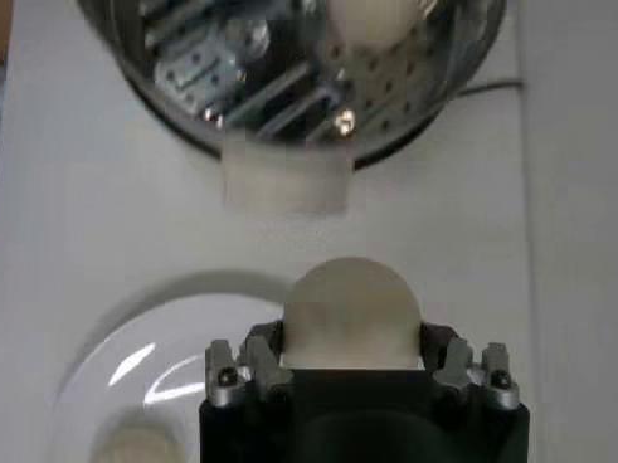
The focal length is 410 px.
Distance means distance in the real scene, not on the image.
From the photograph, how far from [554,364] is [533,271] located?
0.11 meters

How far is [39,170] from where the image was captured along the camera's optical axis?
45.4 centimetres

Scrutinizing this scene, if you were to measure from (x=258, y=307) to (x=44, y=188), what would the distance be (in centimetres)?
26.2

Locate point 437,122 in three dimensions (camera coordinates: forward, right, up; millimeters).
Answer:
(496, 157, 133)

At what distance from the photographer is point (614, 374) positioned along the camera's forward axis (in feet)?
1.09

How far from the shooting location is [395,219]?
18.70 inches

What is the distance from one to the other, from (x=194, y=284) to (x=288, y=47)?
0.26m

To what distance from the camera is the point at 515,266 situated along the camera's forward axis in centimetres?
47.5

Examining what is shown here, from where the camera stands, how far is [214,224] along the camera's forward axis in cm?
46.0

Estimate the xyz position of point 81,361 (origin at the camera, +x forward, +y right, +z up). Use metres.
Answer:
(0.432, -0.233, -0.133)

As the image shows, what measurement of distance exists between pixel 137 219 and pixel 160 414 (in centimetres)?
20.5

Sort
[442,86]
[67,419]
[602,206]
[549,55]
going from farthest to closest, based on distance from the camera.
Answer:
[549,55], [67,419], [602,206], [442,86]

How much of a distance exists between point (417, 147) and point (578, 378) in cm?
29.4

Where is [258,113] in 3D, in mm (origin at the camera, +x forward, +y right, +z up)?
(329, -39, 93)

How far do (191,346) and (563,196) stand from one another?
1.376ft

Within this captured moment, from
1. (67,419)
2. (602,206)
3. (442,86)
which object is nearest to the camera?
(442,86)

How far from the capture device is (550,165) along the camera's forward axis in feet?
1.44

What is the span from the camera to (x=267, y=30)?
1.101 feet

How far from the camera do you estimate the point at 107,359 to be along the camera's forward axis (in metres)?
0.41

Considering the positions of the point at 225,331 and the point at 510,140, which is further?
the point at 510,140

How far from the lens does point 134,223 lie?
45.4cm

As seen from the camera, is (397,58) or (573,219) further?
(573,219)
